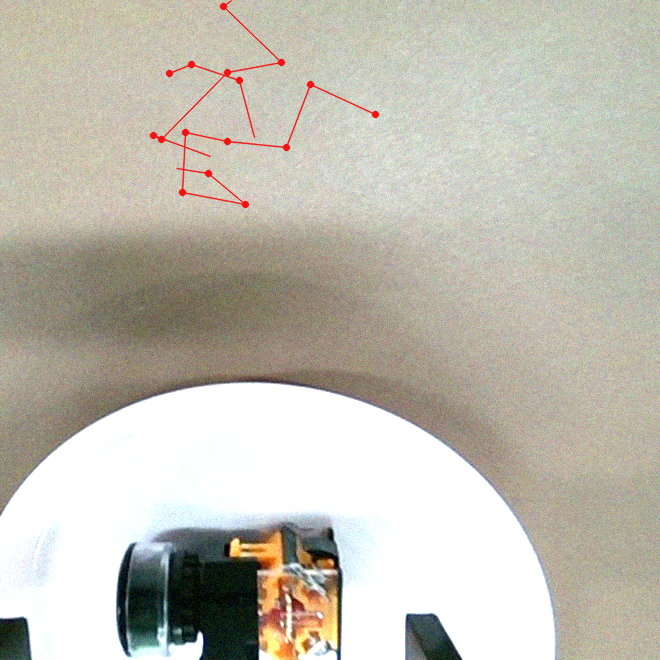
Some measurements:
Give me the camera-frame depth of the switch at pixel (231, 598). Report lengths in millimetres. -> Somewhere near 185 millimeters.
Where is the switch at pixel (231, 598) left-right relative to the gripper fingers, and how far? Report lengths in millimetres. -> It's 3 millimeters to the right.
